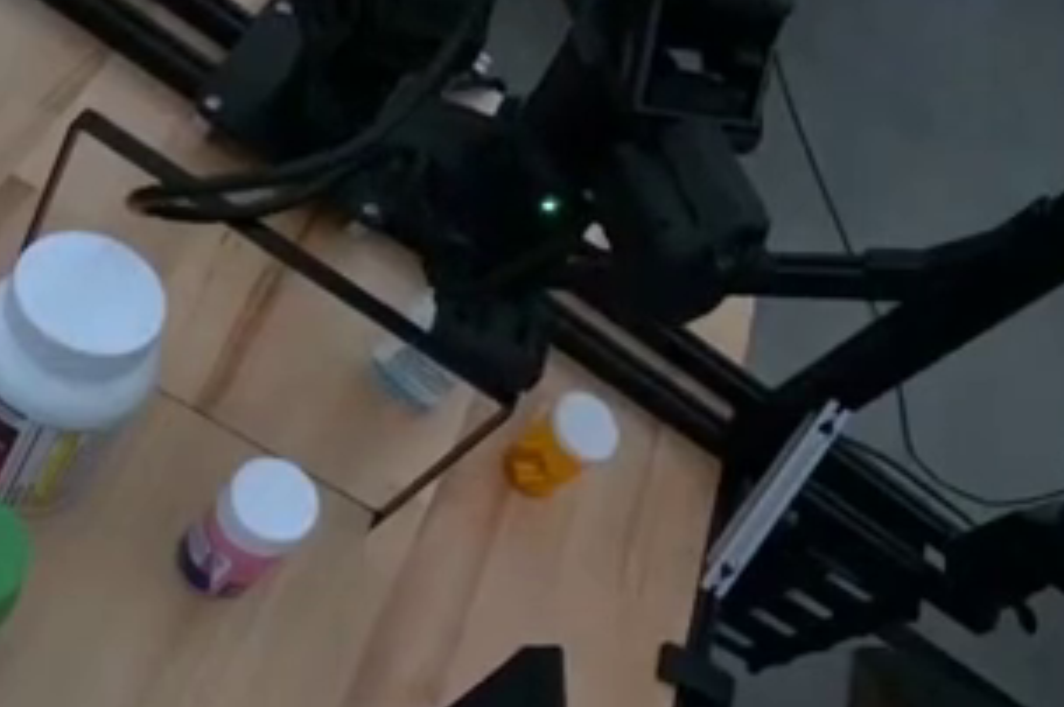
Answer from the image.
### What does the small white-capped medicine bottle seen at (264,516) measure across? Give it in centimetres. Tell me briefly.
4 cm wide.

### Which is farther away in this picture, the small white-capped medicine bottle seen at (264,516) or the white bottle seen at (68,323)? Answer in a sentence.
It would be the small white-capped medicine bottle.

